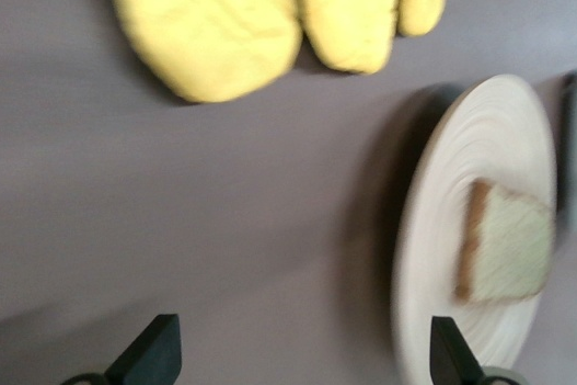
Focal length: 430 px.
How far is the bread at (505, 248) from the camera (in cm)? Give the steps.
Real span ≈ 10.1 cm
Opposite edges: (498, 299), (515, 192)
Span in the image = √((515 - 498)² + (299 - 192)²) = 108 px
Distance = focal length × real span / span in the image = 430 × 10.1 / 108 = 40.2 cm
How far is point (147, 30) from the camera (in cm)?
16.7
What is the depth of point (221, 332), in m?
0.22
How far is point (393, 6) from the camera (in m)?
0.27
